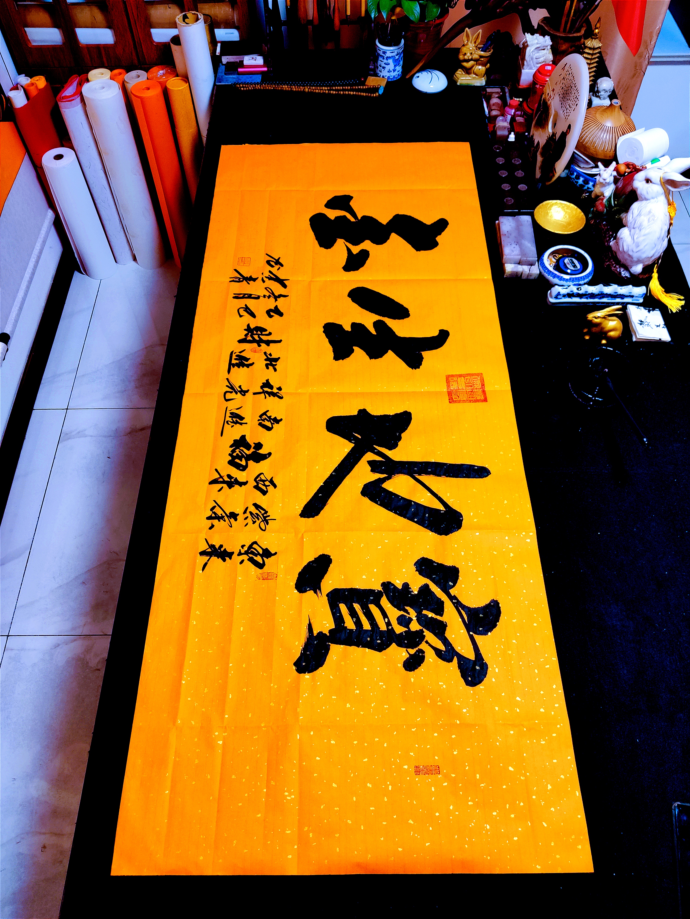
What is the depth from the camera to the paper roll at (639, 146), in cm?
181.5
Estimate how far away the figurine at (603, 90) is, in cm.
197.1
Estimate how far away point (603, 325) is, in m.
1.506
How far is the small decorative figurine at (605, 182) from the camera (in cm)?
174.7
